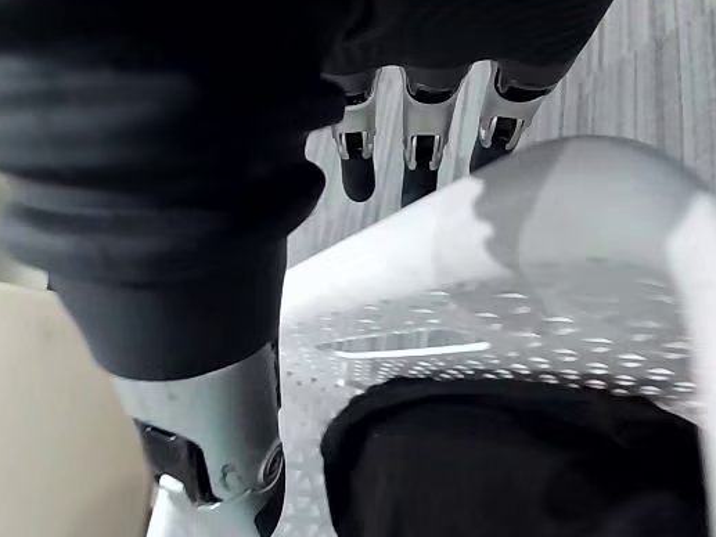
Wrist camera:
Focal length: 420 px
In this image, the depth of the spot at pixel column 650, row 324 is roughly 10.7 centimetres.
The depth of the spot at pixel column 456, row 359 is 17.6 centimetres.
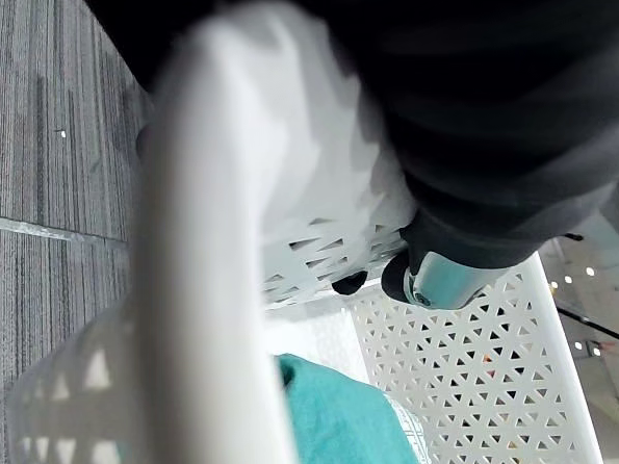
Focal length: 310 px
In this image, the depth of the spot at pixel column 324, row 214 is roughly 6.9 centimetres.
The depth of the spot at pixel column 531, row 401 is 18.4 centimetres.
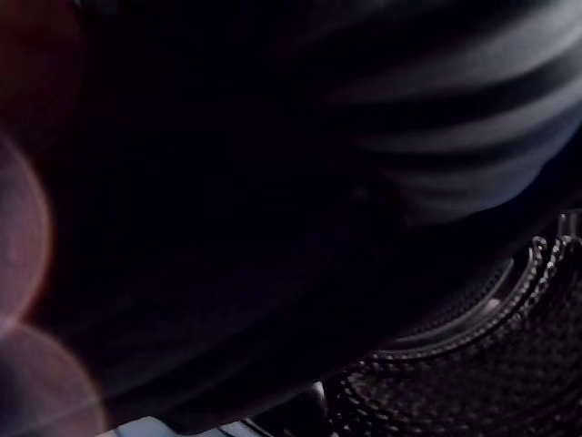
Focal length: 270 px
In this image, the depth of the spot at pixel column 383, row 138 is roughly 6.4 centimetres.
The depth of the spot at pixel column 471, row 188 is 7.1 centimetres.
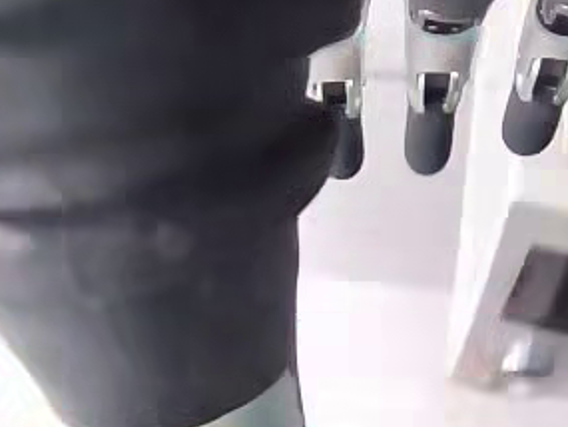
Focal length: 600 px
In this image, the depth of the spot at pixel column 268, row 308 is roughly 6.6 centimetres.
The depth of the spot at pixel column 94, row 148 is 5.3 centimetres.
